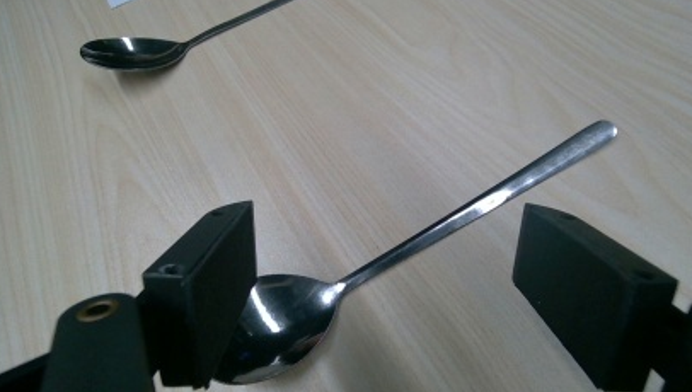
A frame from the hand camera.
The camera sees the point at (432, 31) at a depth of 0.200 m.
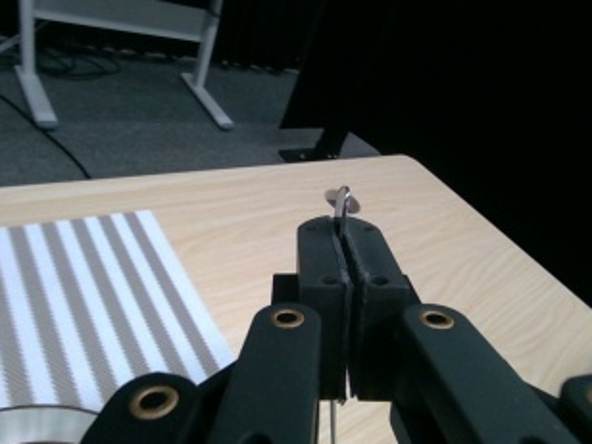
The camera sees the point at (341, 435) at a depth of 0.301 m.
